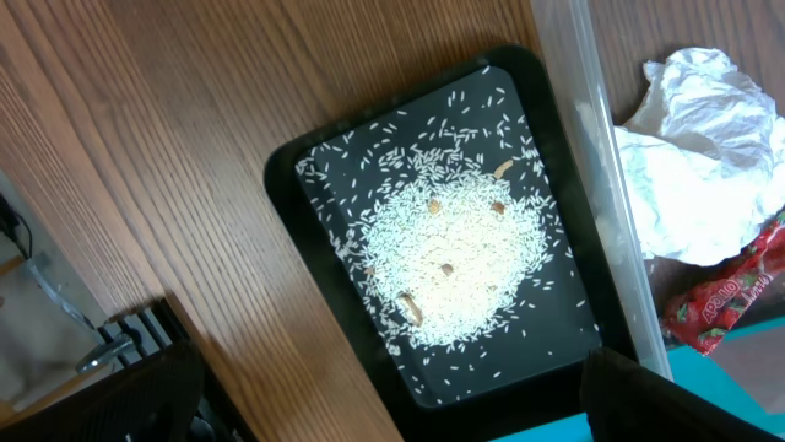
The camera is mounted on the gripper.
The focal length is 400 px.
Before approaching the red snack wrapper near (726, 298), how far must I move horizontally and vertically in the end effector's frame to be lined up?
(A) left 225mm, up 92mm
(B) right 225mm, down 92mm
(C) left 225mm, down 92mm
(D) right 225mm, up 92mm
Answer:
(B)
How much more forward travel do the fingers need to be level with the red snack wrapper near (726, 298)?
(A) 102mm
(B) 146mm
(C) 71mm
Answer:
(B)
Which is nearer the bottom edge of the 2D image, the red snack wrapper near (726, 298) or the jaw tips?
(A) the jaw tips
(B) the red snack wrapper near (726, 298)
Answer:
(A)
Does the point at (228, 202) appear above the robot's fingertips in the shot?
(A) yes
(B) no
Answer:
(A)
